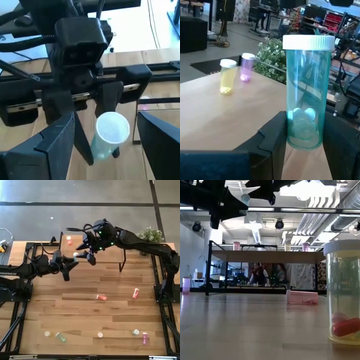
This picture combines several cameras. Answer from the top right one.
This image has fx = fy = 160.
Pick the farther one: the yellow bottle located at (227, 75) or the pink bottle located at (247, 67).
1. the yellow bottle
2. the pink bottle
2
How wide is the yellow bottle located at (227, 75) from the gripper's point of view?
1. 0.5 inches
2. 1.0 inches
2
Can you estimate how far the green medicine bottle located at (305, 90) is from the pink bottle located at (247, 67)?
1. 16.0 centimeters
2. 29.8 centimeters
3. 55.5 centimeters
2
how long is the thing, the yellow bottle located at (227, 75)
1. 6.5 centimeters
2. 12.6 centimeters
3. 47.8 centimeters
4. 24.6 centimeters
1
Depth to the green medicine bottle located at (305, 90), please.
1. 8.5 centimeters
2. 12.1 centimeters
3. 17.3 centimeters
1
